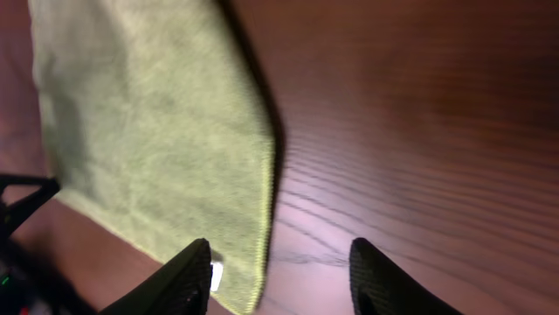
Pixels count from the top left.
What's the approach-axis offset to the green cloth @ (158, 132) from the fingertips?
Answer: Roughly 14.3 centimeters
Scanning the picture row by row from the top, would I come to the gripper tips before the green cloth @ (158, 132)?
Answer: No
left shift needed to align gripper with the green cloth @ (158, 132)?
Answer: Yes
